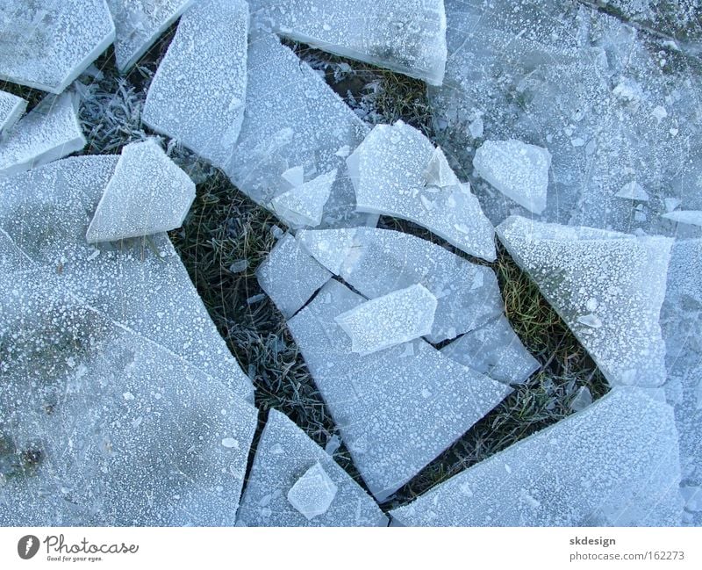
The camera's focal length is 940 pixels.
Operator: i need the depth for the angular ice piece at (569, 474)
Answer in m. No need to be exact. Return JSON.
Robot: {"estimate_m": 1.3}
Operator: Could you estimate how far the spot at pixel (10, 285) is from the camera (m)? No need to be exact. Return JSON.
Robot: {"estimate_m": 1.2}
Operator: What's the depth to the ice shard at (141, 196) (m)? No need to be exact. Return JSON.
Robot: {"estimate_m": 1.2}
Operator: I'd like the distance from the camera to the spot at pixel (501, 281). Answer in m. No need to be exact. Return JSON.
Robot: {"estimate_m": 1.3}
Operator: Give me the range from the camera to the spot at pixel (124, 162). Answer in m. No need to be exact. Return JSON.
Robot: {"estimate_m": 1.2}
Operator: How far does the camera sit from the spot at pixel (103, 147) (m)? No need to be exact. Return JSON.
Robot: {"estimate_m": 1.3}
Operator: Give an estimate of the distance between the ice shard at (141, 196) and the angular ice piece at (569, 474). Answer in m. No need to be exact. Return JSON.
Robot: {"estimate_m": 0.7}
